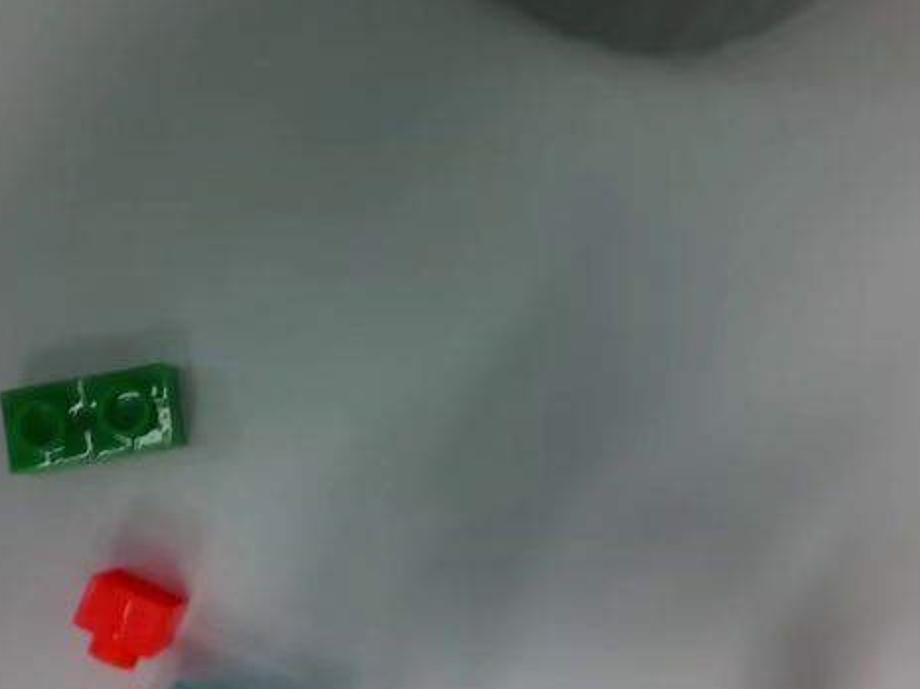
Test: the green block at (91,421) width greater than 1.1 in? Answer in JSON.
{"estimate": false}
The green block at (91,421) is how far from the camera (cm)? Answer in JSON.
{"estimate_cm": 22}
